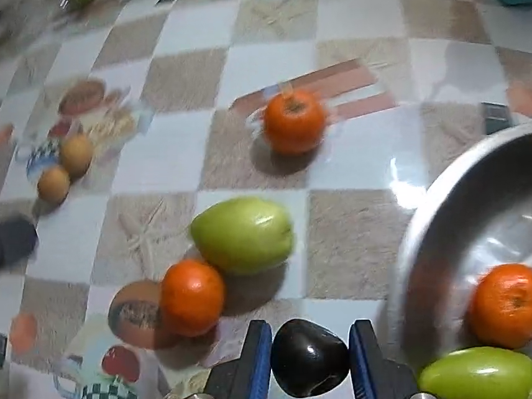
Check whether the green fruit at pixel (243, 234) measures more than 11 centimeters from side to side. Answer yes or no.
No.

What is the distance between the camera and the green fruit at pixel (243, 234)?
17.3 centimeters.

